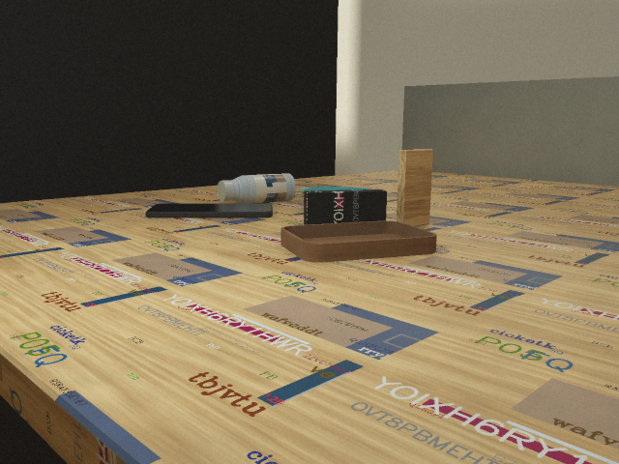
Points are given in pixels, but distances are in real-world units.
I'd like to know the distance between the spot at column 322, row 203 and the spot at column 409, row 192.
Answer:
Approx. 10.5 cm.
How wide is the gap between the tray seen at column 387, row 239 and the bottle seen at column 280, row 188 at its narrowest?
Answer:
Approx. 25.9 cm.
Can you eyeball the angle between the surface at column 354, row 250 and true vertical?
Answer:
Approx. 0 degrees.
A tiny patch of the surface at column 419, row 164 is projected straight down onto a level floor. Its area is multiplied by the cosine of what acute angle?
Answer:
Approx. 90 degrees.
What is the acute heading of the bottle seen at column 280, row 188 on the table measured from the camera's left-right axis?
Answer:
Approx. 32 degrees.
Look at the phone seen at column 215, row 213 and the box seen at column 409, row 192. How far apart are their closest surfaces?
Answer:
Approx. 16.1 cm.
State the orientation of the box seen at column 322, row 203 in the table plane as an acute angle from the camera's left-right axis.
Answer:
Approx. 14 degrees.
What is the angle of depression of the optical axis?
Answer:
Approx. 11 degrees.
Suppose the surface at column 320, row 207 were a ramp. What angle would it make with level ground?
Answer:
Approx. 90 degrees.
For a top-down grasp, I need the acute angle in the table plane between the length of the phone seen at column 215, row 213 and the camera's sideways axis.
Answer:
Approx. 4 degrees.
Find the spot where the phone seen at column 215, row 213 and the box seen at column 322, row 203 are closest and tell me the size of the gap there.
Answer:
Approx. 8.5 cm.
